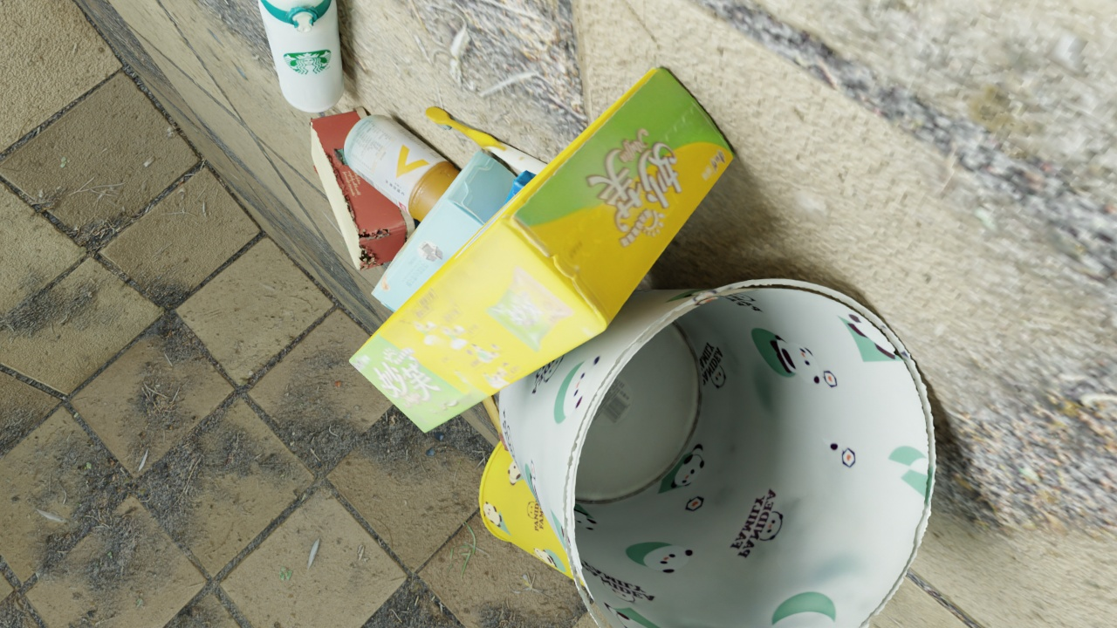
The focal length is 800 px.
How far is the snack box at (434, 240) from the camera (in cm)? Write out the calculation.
Edges: (501, 163), (387, 308)
True size across the line of sight: about 16.9 cm
Size in pixels = sqrt((501 - 387)^2 + (308 - 163)^2) = 184 px
Depth = focal length * true size / size in pixels = 800 * 16.9 / 184 = 73.5 cm
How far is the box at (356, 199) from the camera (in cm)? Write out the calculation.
Edges: (332, 115), (390, 261)
True size across the line of sight: about 17.8 cm
Size in pixels = sqrt((390 - 332)^2 + (261 - 115)^2) = 157 px
Depth = focal length * true size / size in pixels = 800 * 17.8 / 157 = 90.7 cm
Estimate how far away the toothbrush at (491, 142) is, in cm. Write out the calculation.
Edges: (425, 113), (540, 172)
True size across the line of sight: about 10.9 cm
Size in pixels = sqrt((540 - 425)^2 + (172 - 113)^2) = 129 px
Depth = focal length * true size / size in pixels = 800 * 10.9 / 129 = 67.6 cm
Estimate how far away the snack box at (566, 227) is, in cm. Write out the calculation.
Edges: (404, 413), (709, 115)
True size across the line of sight: about 24.8 cm
Size in pixels = sqrt((709 - 404)^2 + (413 - 115)^2) = 426 px
Depth = focal length * true size / size in pixels = 800 * 24.8 / 426 = 46.6 cm
